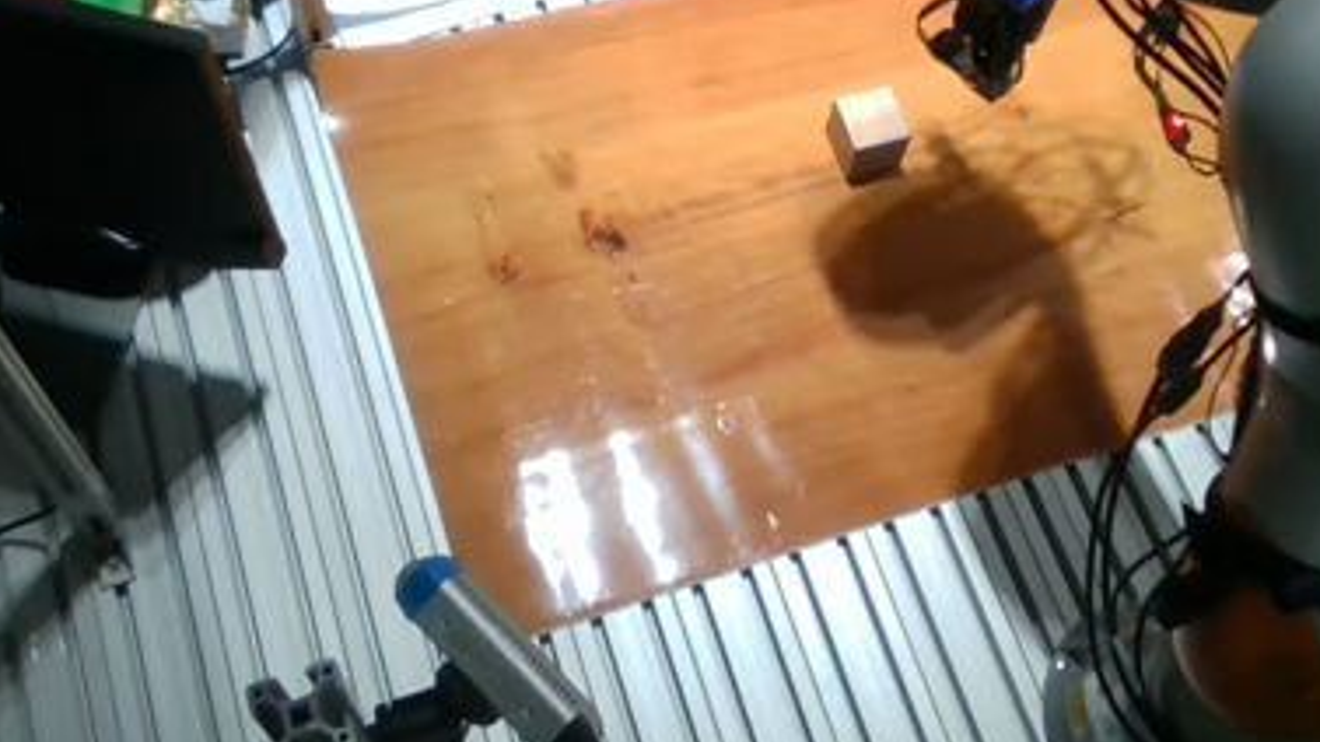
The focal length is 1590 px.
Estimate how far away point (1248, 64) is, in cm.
79.4
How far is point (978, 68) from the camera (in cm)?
128.5
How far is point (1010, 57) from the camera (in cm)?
131.7
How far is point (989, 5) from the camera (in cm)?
122.3
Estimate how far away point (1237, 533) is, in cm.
94.8
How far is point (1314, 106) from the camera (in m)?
0.758
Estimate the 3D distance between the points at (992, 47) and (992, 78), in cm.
4.7
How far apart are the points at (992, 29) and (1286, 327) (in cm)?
46.0
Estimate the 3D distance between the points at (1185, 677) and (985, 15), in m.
0.529
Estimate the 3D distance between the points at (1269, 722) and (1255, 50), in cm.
42.2
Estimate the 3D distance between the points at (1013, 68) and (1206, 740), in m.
0.570
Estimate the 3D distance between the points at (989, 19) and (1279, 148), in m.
0.503
